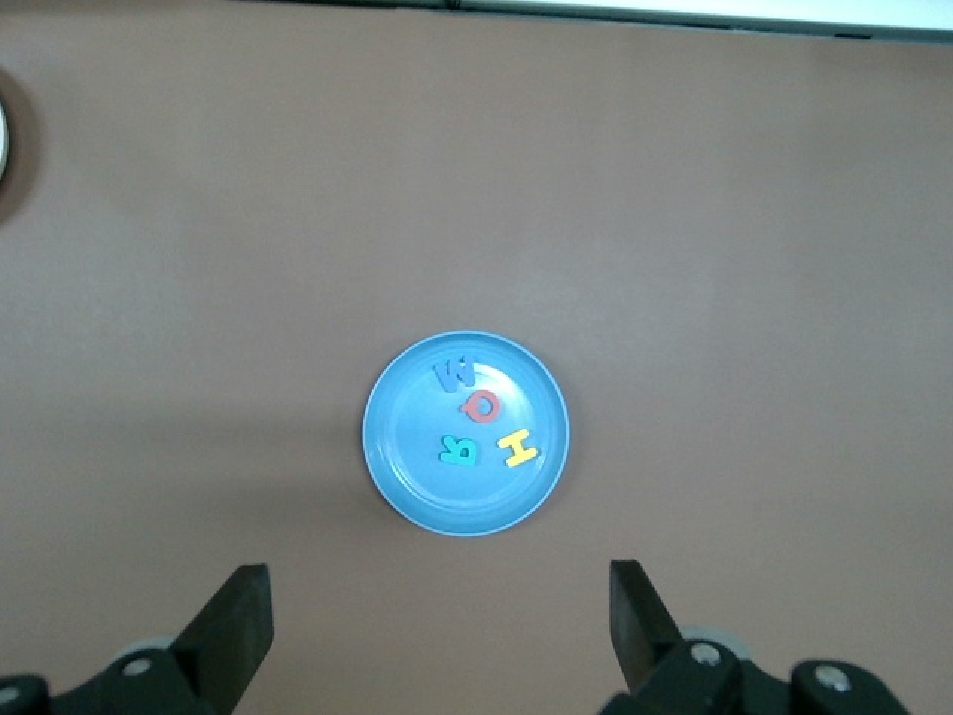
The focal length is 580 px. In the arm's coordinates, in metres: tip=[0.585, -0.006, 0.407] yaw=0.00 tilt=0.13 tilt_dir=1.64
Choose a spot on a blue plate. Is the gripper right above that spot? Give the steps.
Blue plate: pixel (465, 416)
Going straight down, the gripper lands at: (468, 425)
Offset right in the image ≈ -0.003 m
Offset up in the image ≈ 0.009 m
Image right, in the arm's axes = (cos(yaw), sin(yaw)) = (cos(0.00), sin(0.00)) = (1.000, 0.000)
Image up, in the arm's axes = (-sin(yaw), cos(yaw)) = (0.000, 1.000)
Move = offset right * image right + offset up * image up = -0.003 * (1.000, 0.000) + 0.009 * (0.000, 1.000) = (-0.003, 0.009) m
Target = tip + move = (0.585, -0.006) + (-0.003, 0.009) = (0.582, 0.003) m
Length of the move = sqrt((-0.003)^2 + 0.009^2) = 0.009 m
Lined up (within 0.02 m)? 0.009 < 0.02, so yes
